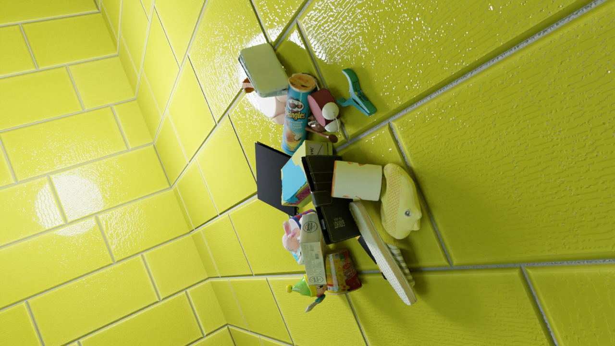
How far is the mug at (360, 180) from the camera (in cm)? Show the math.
Opposite edges: (332, 178), (381, 184)
Actual size ~ 11.1 cm
Size in the image = sqrt((381 - 332)**2 + (184 - 178)**2) = 49 px
Focal length ~ 440 px
Depth = focal length * actual size / size in the image = 440 * 11.1 / 49 = 99.7 cm
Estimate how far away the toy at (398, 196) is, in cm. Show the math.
Opposite edges: (397, 164), (397, 239)
Actual size ~ 16.0 cm
Size in the image = 239 - 164 = 75 px
Depth = focal length * actual size / size in the image = 440 * 16.0 / 75 = 93.9 cm
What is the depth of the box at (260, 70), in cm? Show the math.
Opposite edges: (252, 46), (278, 96)
Actual size ~ 15.1 cm
Size in the image = sqrt((278 - 252)**2 + (96 - 46)**2) = 56 px
Depth = focal length * actual size / size in the image = 440 * 15.1 / 56 = 118.6 cm
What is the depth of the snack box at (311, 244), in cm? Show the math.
Opposite edges: (306, 214), (320, 285)
Actual size ~ 21.1 cm
Size in the image = sqrt((320 - 306)**2 + (285 - 214)**2) = 72 px
Depth = focal length * actual size / size in the image = 440 * 21.1 / 72 = 128.9 cm
